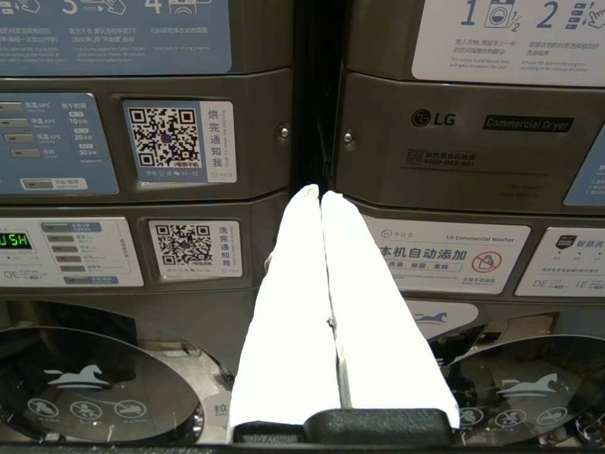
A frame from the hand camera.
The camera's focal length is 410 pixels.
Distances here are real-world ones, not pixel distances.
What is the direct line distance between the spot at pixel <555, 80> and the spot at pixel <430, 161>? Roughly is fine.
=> 120 mm
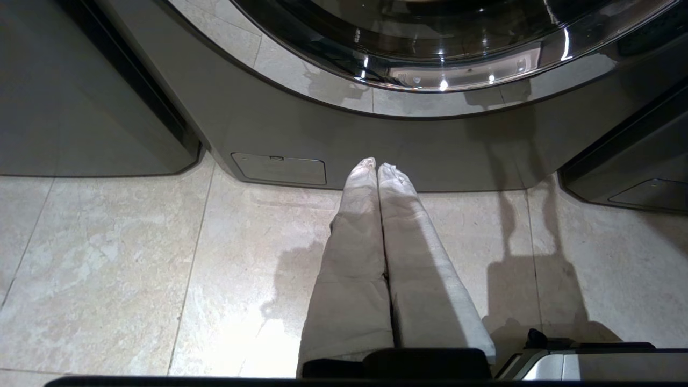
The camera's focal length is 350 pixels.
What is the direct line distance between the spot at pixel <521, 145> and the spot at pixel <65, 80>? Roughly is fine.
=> 655 mm
